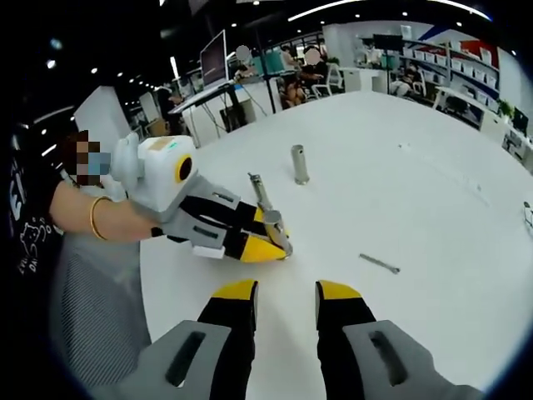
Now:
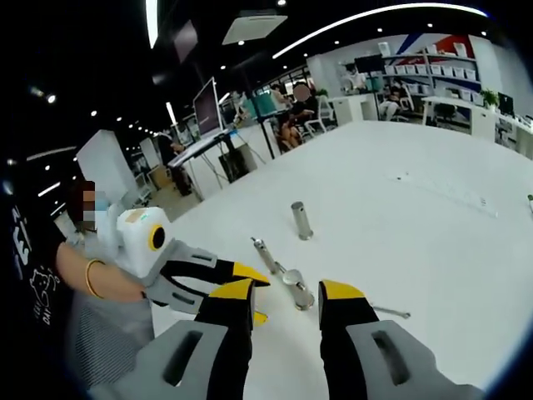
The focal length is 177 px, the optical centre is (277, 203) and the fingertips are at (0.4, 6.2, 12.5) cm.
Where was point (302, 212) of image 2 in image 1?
[301, 154]
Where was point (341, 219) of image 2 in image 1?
[339, 171]
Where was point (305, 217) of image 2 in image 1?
[303, 161]
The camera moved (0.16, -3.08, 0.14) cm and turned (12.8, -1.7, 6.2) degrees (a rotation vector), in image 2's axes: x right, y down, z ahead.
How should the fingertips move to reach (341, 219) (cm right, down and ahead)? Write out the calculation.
Match in image 1: (339, 171)
Lens distortion: too large to triangulate
Depth ≈ 29.8 cm
Right of the camera ≈ 11.3 cm
Down from the camera ≈ 2.9 cm
From the fingertips = (right, down, depth) - fingertips = (11.3, 2.9, 29.8) - (0.4, 6.2, 12.5) = (10.9, -3.3, 17.3) cm
Between the fingers? no
